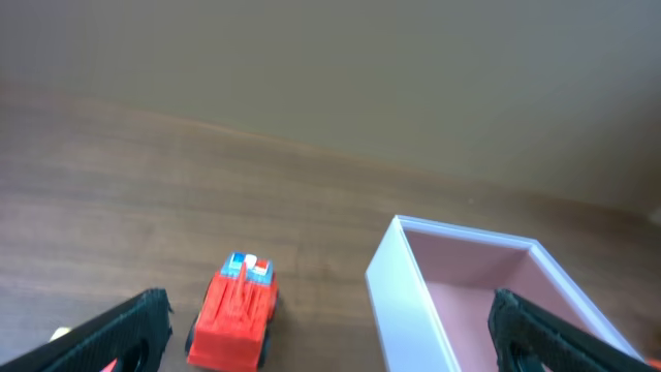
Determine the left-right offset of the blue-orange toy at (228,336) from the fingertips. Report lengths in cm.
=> Left 7.0 cm.
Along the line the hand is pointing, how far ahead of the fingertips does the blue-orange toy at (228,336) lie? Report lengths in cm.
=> 9.1 cm.
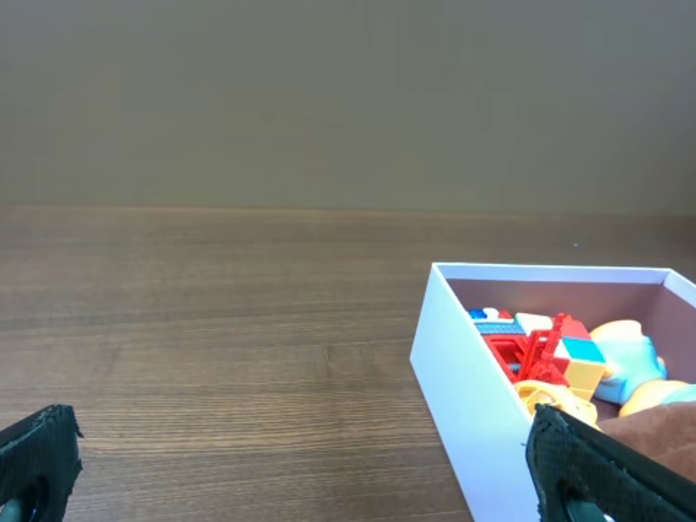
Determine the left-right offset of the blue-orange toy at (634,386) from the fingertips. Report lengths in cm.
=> Right 22.8 cm.
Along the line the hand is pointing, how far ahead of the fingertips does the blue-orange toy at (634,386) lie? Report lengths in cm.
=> 18.2 cm.
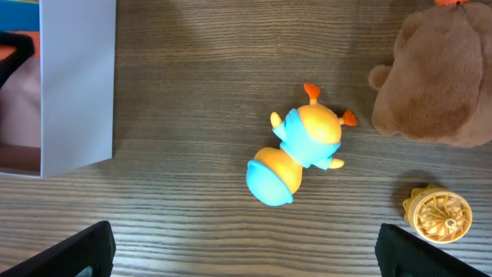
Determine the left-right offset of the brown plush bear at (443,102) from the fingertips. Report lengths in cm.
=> Right 13.4 cm.
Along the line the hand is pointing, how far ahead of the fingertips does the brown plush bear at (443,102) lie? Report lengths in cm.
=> 10.4 cm.
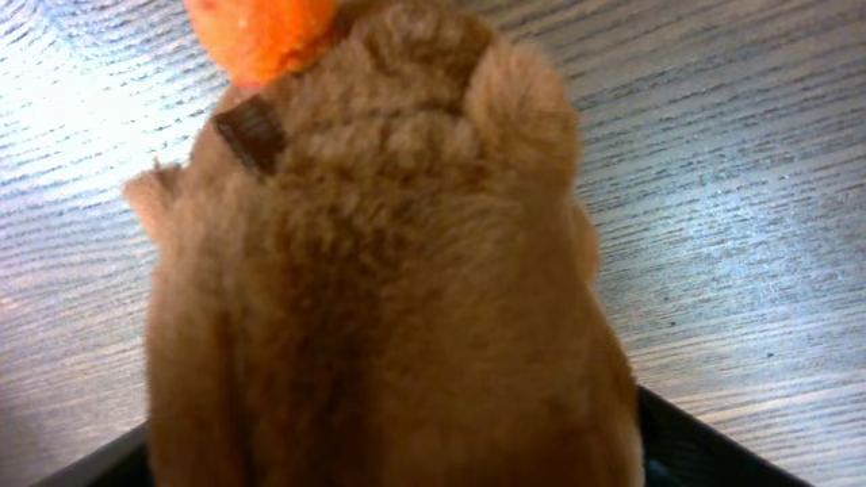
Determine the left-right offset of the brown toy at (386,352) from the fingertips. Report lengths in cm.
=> Left 0.5 cm.
